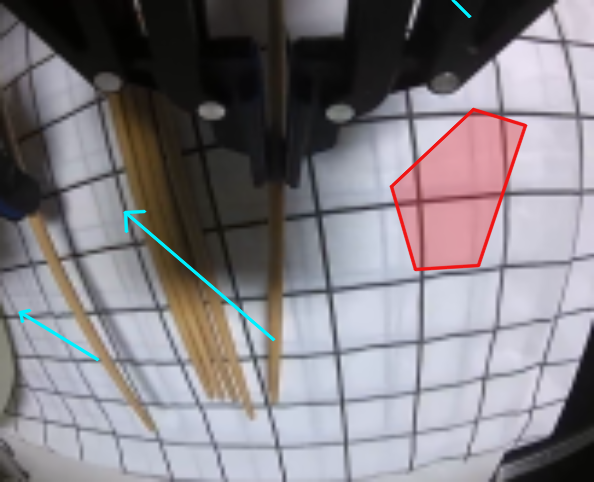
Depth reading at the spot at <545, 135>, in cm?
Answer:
12.7 cm.
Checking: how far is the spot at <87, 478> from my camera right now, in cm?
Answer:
27.6 cm.
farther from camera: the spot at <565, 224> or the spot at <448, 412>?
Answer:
The spot at <448, 412>.
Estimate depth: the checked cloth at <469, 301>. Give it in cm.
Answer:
16.0 cm.
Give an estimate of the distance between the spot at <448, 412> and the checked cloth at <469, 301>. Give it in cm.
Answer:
8.4 cm.
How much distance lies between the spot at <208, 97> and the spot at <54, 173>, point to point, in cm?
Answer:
13.8 cm.
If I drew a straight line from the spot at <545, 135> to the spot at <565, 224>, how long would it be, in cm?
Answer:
4.9 cm.
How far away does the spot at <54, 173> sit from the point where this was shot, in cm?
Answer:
15.0 cm.
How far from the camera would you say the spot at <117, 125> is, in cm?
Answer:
13.5 cm.
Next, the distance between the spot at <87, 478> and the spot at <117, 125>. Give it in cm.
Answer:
41.3 cm.
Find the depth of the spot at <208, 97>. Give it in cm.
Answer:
7.2 cm.
